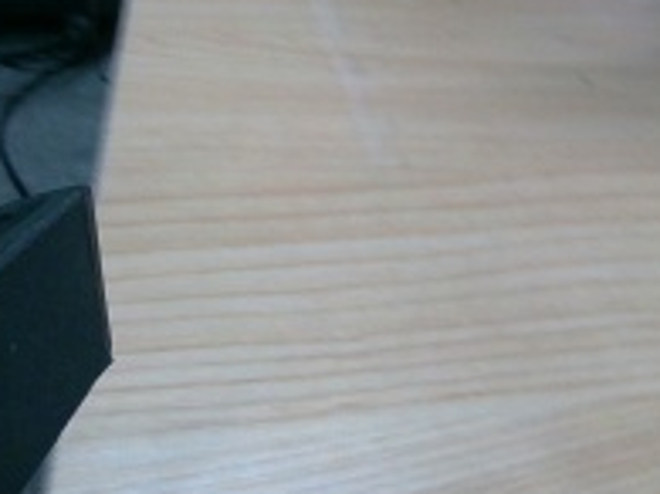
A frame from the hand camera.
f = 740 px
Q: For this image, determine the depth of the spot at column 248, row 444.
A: 15.2 cm
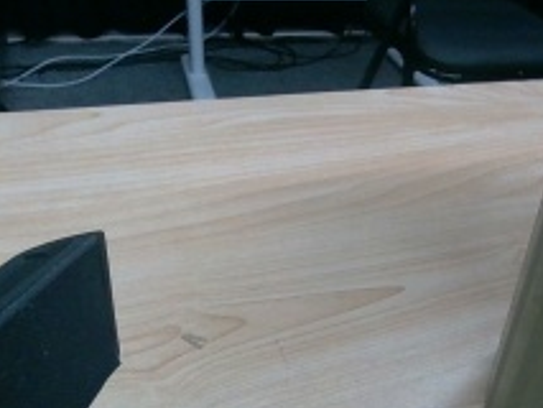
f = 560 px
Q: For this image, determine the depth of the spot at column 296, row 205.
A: 29.0 cm
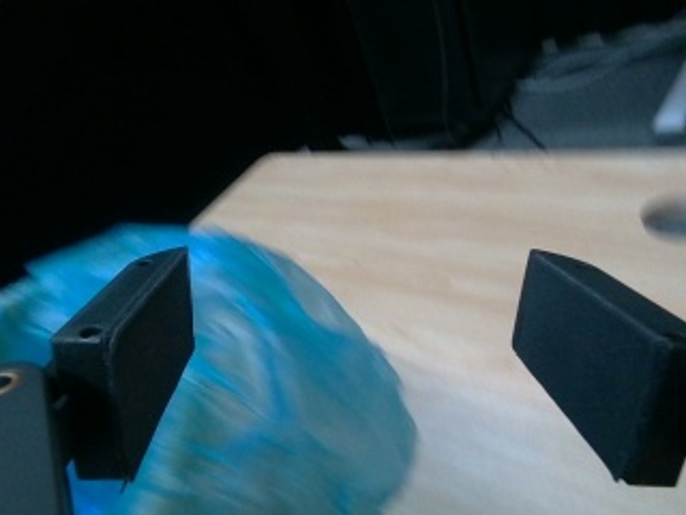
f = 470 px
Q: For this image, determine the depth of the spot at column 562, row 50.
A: 203.3 cm
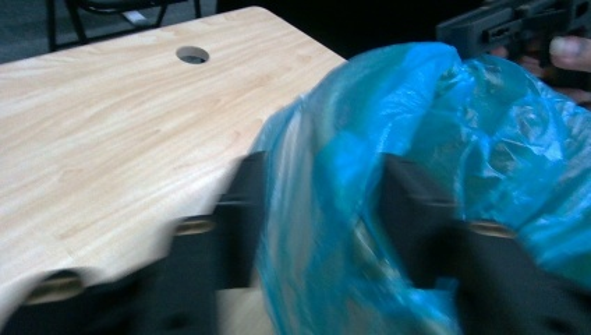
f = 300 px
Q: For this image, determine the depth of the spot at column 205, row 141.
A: 37.0 cm
